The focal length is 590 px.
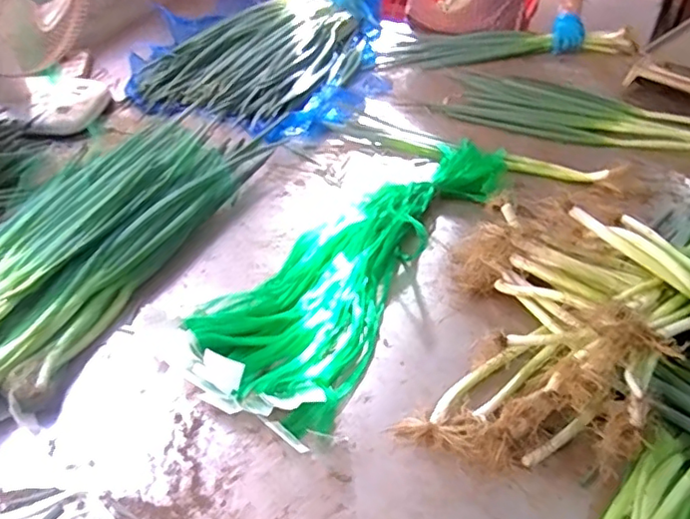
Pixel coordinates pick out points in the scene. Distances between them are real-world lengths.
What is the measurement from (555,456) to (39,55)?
1287 millimetres

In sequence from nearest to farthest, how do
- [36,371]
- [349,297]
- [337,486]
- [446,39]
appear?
[337,486], [36,371], [349,297], [446,39]

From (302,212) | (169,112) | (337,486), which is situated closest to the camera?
(337,486)

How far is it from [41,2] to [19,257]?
601mm

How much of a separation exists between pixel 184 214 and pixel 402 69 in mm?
755

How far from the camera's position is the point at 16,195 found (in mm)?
1085

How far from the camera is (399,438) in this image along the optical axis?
759mm

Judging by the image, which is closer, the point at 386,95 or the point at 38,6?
the point at 38,6

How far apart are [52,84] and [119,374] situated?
859 mm

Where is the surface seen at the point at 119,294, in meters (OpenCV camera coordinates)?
(-0.357, 0.056, 0.929)

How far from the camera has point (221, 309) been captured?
0.90m

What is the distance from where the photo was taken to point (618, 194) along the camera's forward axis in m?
1.12

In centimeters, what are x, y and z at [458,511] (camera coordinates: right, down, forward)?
(13.5, 29.9, 70.0)

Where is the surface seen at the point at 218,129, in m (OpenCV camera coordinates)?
(-0.272, -0.281, 1.270)

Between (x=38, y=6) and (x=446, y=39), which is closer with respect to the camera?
(x=38, y=6)

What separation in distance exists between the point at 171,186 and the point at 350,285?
1.211 ft

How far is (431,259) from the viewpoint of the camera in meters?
1.00

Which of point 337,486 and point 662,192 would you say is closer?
point 337,486

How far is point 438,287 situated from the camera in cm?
96.1

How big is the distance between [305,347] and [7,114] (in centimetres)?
82.5

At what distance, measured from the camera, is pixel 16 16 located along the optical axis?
1.19 meters

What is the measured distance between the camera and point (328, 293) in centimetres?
91.8

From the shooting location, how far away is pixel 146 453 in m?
0.75
